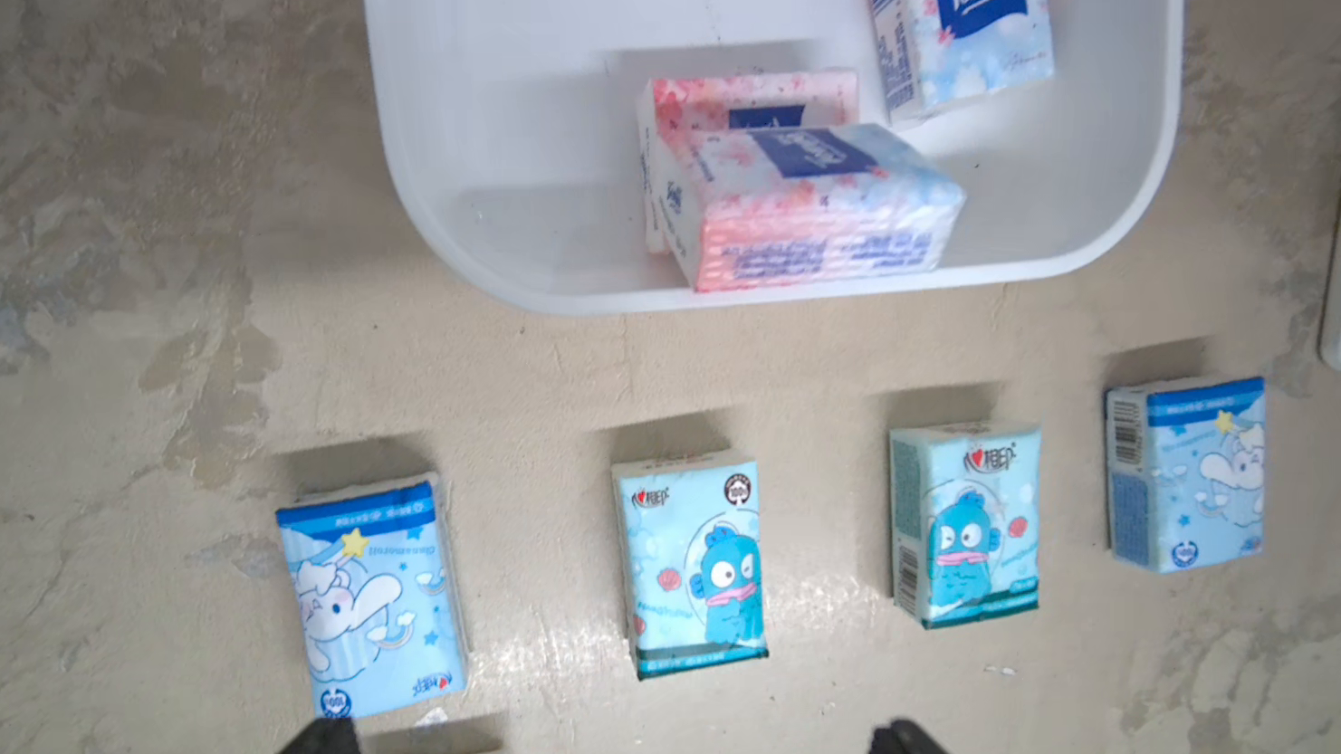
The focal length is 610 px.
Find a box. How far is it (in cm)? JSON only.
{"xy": [1186, 430], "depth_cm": 24.9}
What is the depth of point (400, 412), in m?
0.226
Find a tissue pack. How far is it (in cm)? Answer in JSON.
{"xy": [963, 472], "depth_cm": 23.2}
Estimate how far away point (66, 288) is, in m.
0.206
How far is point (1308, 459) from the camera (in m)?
0.291
